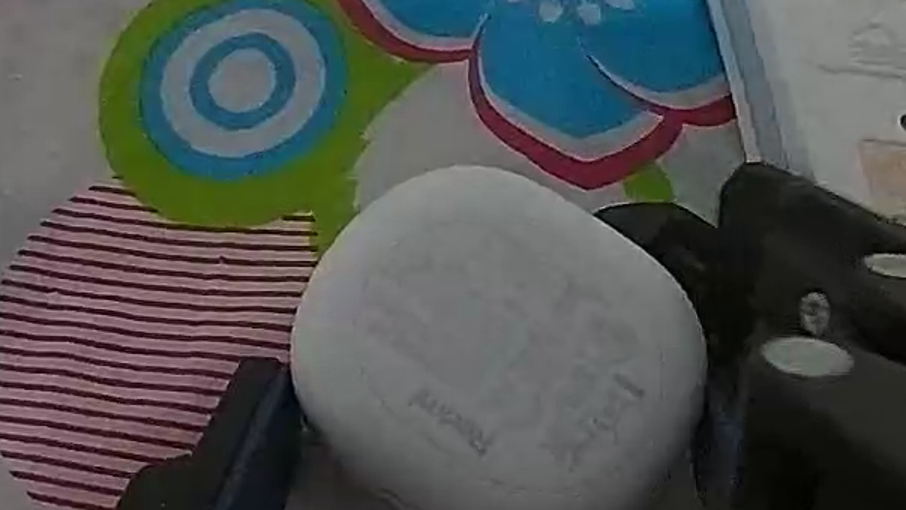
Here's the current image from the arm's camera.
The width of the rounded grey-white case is 49 millimeters.
